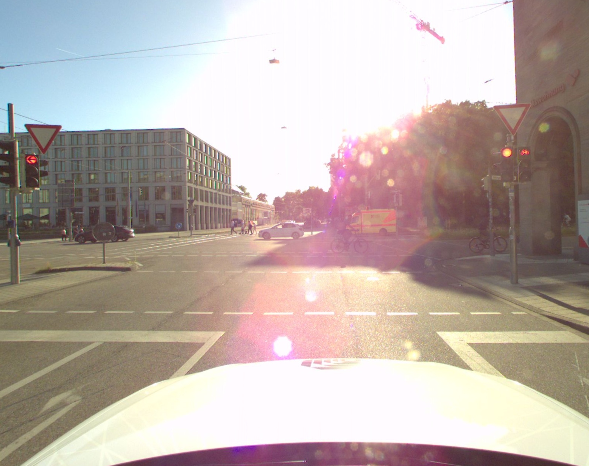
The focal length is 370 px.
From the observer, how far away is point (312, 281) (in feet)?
31.7

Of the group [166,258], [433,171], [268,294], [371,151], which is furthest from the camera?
[371,151]

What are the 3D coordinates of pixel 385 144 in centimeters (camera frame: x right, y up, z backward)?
(1108, 1048, -4298)

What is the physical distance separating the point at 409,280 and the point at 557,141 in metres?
8.75

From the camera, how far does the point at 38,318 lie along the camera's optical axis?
6.55m

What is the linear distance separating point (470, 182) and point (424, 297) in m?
39.2

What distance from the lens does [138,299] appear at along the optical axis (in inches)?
307

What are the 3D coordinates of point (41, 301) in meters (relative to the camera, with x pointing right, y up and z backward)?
(-5.00, -1.32, -7.86)

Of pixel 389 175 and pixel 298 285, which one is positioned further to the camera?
pixel 389 175

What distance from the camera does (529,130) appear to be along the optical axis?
1271 centimetres

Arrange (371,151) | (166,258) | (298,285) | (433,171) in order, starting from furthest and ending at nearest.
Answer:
(371,151) > (433,171) > (166,258) > (298,285)

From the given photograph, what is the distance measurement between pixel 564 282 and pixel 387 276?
425 cm

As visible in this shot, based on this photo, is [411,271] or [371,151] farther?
[371,151]

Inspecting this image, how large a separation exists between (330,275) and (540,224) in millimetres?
8389

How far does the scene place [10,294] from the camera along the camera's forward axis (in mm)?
8483

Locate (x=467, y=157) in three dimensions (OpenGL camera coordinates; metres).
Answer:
(22.01, 9.44, -44.49)

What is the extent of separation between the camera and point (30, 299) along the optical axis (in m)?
8.04

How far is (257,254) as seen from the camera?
17305 millimetres

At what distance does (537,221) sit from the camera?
1275 centimetres

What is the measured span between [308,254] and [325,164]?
3685cm

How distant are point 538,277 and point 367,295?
449 centimetres

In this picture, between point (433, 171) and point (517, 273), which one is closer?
point (517, 273)

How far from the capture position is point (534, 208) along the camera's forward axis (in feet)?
41.9
